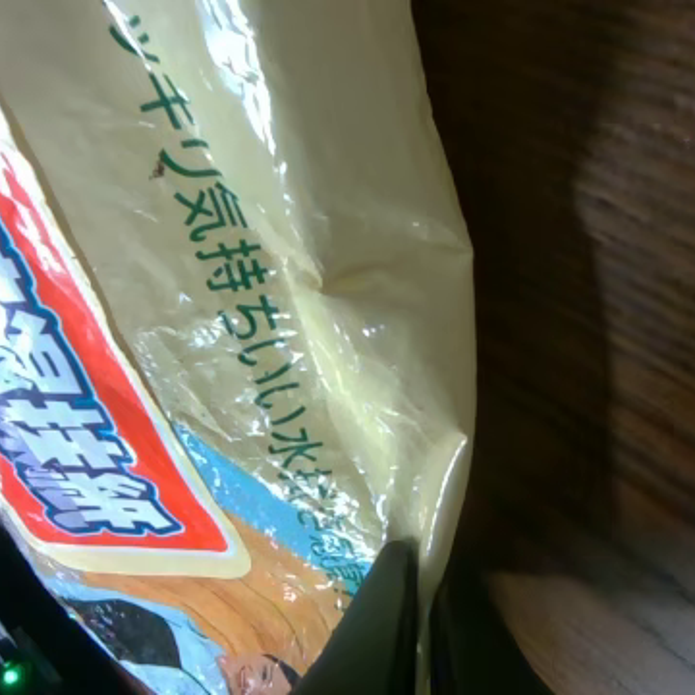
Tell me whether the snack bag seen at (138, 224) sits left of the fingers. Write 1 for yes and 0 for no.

1

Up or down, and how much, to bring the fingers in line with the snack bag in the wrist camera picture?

2.1 in up

